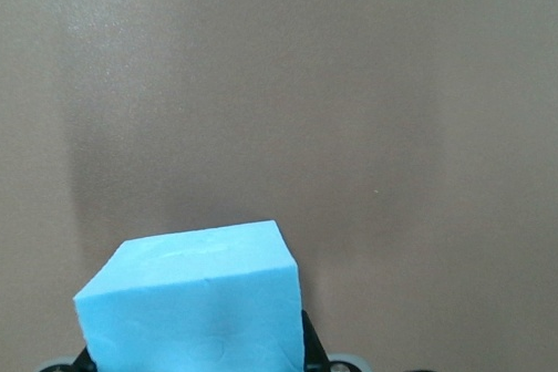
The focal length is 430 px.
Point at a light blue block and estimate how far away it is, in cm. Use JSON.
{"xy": [188, 314], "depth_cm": 11.2}
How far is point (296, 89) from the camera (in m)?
0.171
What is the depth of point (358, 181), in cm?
17.5
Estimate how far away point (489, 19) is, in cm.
17.0
